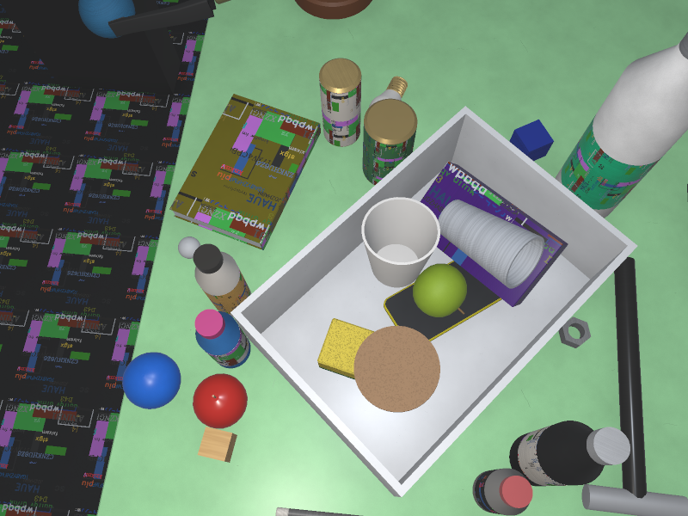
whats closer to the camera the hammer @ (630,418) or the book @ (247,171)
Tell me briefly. The hammer.
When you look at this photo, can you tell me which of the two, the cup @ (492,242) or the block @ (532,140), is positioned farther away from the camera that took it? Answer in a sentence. The block is more distant.
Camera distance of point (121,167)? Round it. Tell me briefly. Approximately 191 centimetres.
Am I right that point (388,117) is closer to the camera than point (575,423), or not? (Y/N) N
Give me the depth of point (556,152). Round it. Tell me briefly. 87 centimetres, roughly.
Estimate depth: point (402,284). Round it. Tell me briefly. About 74 centimetres from the camera.
